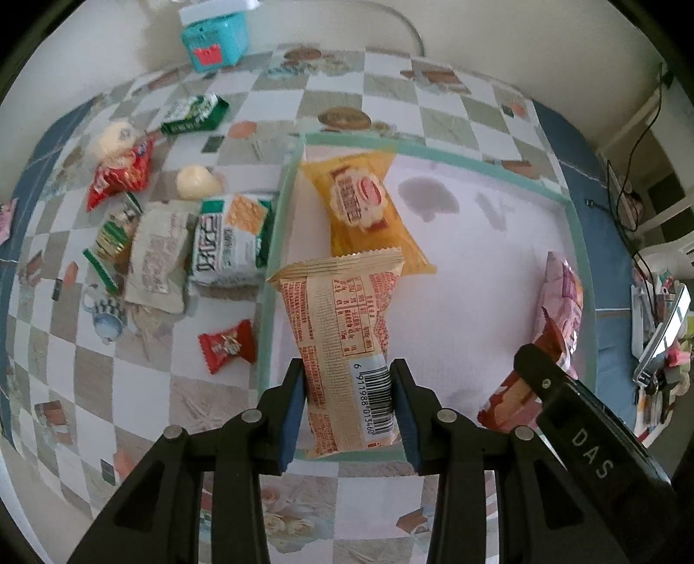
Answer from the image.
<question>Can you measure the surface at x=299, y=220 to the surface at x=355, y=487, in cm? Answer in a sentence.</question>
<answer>The Euclidean distance from the surface at x=299, y=220 to the surface at x=355, y=487 measures 20.4 cm.</answer>
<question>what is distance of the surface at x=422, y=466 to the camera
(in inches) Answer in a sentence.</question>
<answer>The surface at x=422, y=466 is at a depth of 2.5 in.</answer>
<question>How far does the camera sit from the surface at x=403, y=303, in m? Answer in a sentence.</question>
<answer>From the lens, the surface at x=403, y=303 is about 0.188 m away.</answer>
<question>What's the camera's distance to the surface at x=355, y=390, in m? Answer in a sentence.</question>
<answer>The surface at x=355, y=390 lies at roughly 0.100 m from the camera.</answer>
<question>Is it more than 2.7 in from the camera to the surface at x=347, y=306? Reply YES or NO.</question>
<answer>YES</answer>
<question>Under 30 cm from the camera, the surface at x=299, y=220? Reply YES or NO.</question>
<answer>YES</answer>
